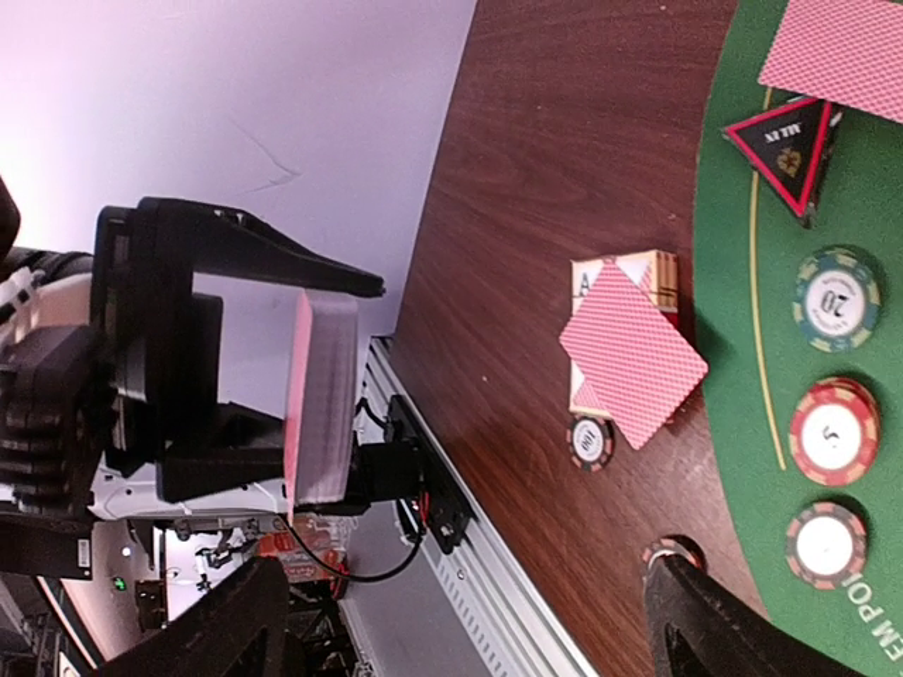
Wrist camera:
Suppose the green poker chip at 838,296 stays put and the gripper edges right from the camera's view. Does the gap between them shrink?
yes

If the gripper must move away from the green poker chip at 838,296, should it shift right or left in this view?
left

